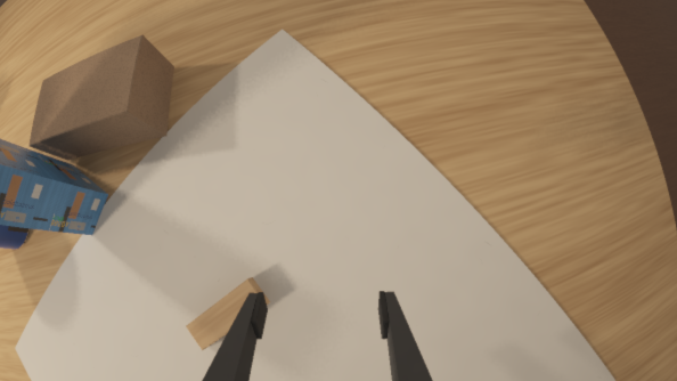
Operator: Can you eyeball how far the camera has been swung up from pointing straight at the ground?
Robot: 11°
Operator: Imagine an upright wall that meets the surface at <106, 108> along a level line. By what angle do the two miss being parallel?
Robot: 90°
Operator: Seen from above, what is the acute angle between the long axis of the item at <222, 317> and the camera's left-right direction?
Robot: 38°
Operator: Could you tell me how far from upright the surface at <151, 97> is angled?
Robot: 0°
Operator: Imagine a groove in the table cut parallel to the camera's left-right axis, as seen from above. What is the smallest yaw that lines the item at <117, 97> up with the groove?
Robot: 5°
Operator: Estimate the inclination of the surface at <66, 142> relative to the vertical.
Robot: 0°
